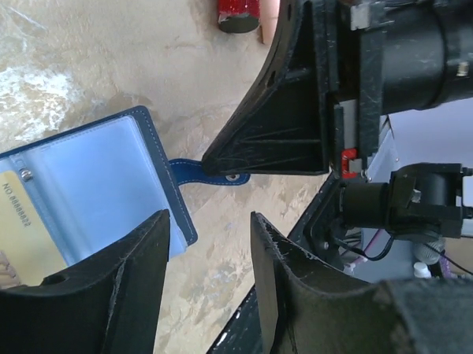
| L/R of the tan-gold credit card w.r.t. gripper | left |
